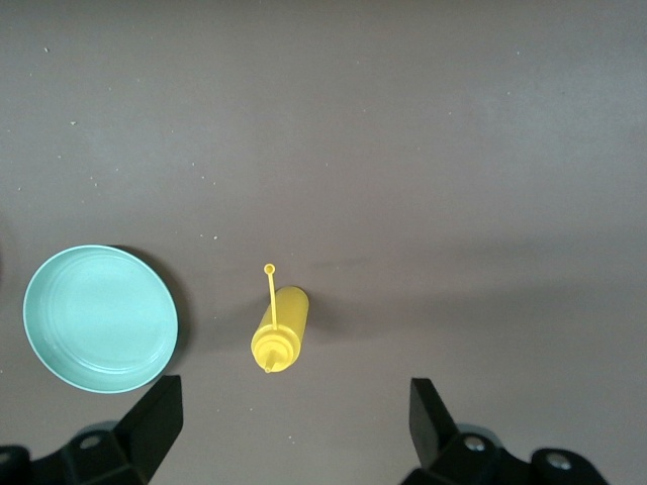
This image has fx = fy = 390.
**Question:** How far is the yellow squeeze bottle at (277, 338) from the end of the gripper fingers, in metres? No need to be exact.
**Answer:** 0.20 m

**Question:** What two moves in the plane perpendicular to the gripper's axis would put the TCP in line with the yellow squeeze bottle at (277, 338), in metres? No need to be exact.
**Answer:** left: 0.03 m, down: 0.05 m

